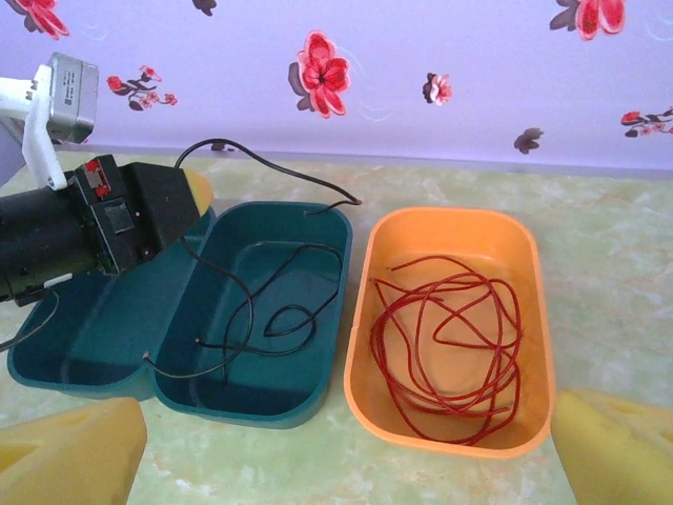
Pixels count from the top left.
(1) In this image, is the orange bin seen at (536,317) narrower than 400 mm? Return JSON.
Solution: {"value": true}
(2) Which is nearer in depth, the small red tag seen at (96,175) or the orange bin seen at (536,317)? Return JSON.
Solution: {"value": "small red tag"}
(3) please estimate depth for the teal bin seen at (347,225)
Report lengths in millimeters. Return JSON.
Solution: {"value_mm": 443}
